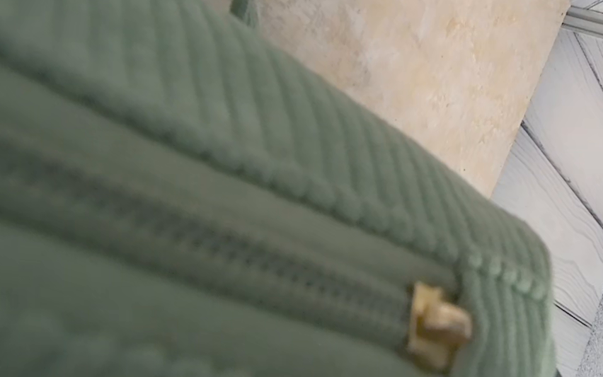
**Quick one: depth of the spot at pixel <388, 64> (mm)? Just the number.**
371

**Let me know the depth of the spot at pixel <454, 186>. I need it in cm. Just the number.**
7.0

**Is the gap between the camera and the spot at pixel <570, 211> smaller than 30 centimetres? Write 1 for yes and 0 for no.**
0

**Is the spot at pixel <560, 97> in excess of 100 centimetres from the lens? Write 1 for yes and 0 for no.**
0

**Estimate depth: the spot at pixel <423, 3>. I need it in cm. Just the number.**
37.1

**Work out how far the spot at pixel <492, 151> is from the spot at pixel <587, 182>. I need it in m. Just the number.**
0.167

